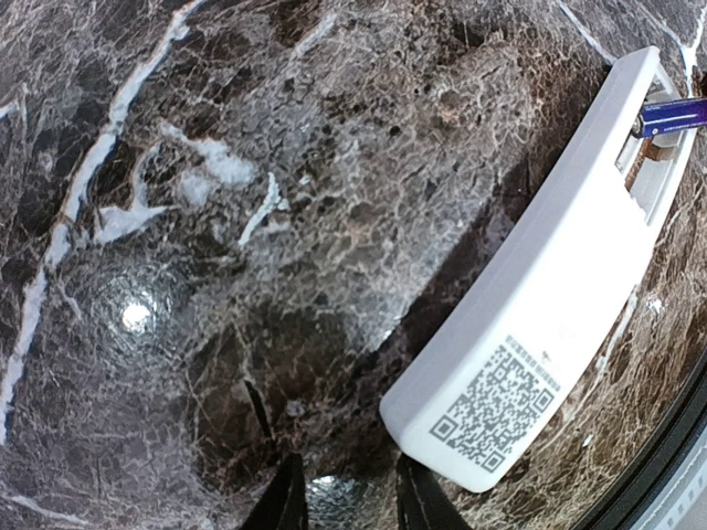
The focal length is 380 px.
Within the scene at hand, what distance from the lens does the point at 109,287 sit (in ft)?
0.27

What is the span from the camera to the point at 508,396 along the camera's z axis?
7.9cm

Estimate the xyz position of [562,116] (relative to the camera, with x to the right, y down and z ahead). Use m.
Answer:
(0.069, -0.047, 0.099)

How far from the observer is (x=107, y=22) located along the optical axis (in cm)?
7.5

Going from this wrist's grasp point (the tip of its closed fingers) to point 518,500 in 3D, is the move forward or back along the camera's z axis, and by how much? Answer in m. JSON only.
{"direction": "forward", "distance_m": 0.018}

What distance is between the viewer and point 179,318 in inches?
3.39

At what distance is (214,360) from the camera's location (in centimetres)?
8.9

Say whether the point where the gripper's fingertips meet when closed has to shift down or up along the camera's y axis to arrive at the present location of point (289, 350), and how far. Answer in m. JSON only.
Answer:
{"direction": "up", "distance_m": 0.033}

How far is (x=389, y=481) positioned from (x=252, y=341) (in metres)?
0.06

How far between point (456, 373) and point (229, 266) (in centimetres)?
5.7

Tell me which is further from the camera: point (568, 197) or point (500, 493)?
point (500, 493)

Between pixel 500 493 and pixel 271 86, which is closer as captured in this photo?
pixel 271 86

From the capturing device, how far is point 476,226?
0.10 meters

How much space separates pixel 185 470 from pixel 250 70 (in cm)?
10.8

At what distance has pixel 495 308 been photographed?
0.260ft

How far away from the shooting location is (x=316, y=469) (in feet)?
0.31

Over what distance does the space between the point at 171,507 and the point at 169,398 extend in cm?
3.9

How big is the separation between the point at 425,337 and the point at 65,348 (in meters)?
0.10

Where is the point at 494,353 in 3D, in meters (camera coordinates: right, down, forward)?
(0.033, 0.019, 0.077)

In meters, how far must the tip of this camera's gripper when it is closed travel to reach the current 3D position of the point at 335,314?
0.04

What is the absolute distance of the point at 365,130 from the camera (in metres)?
0.09

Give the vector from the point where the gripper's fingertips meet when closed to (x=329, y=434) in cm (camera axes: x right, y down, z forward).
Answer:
(-0.6, -0.9, 0.3)

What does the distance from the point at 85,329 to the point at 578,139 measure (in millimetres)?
144

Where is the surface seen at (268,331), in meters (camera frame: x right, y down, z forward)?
(-0.018, 0.016, 0.090)
